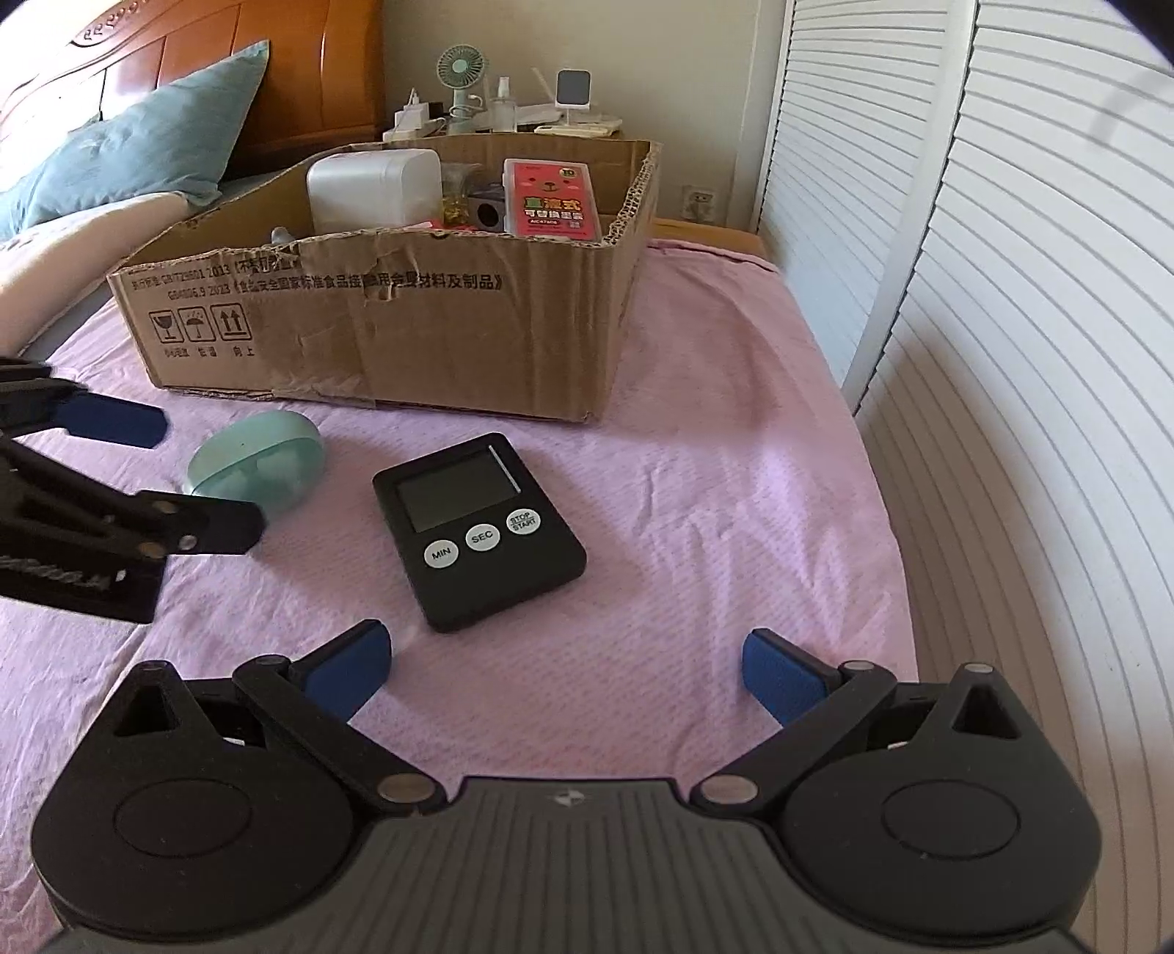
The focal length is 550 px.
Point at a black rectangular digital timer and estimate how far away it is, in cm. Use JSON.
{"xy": [483, 541], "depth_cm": 16.6}
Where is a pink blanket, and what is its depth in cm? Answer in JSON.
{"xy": [723, 505], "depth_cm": 18.7}
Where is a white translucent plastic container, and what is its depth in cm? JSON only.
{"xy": [381, 187], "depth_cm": 26.9}
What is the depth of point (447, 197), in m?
0.31
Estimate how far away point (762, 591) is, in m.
0.16
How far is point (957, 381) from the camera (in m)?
0.36
